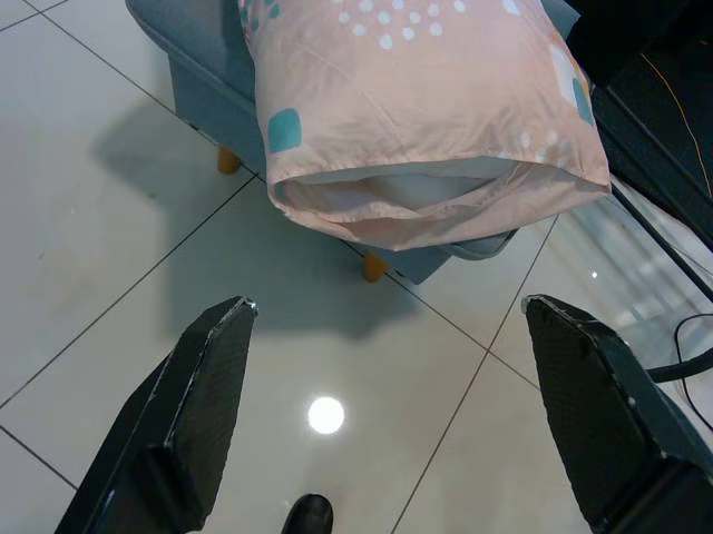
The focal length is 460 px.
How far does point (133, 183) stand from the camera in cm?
92.2

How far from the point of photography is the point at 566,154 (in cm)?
49.4

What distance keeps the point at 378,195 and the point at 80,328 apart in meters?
0.598

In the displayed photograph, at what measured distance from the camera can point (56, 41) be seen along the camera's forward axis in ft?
3.401

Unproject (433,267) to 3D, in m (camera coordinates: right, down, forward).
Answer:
(0.125, 0.005, 0.720)

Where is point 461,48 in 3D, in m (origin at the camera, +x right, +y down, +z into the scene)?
(0.107, -0.215, 0.451)

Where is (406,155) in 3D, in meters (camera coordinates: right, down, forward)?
(0.049, -0.105, 0.436)

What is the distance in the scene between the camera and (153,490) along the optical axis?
0.068m

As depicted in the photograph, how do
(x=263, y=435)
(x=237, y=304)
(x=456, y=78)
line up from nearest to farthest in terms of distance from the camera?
(x=237, y=304)
(x=456, y=78)
(x=263, y=435)

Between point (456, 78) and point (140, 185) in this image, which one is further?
point (140, 185)

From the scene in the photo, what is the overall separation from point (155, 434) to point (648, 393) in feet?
0.253

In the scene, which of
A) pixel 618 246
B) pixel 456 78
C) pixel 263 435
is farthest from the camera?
pixel 618 246

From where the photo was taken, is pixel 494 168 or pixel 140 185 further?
pixel 140 185

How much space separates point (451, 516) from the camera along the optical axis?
0.787 meters

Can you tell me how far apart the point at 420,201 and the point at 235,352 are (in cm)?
42.7

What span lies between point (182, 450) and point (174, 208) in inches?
36.25

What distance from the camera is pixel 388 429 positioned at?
0.820 m

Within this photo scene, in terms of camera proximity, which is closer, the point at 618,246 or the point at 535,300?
the point at 535,300

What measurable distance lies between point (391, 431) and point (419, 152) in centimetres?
56.0

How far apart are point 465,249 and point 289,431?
1.458 ft

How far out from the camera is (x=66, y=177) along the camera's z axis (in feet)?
2.946

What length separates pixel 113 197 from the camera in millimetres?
898

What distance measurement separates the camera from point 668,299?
1145mm
